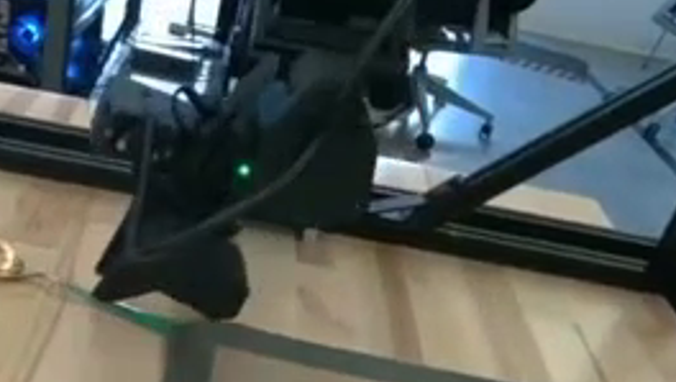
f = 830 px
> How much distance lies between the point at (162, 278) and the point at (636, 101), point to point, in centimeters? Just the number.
42.3
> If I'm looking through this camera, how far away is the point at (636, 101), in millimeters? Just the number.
689
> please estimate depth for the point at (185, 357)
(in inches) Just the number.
19.9
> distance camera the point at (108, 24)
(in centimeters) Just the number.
295.6
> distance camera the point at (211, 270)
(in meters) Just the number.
0.446
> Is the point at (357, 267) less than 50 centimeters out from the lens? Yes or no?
No
